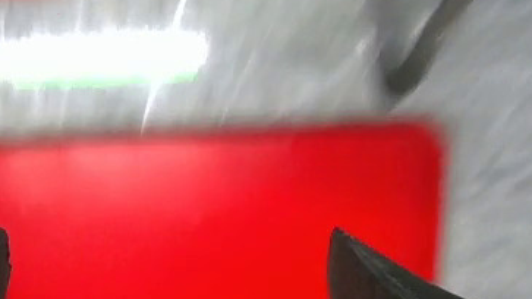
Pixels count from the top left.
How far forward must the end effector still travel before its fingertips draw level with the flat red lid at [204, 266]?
7.8 centimeters
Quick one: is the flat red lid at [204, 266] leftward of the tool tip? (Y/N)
N
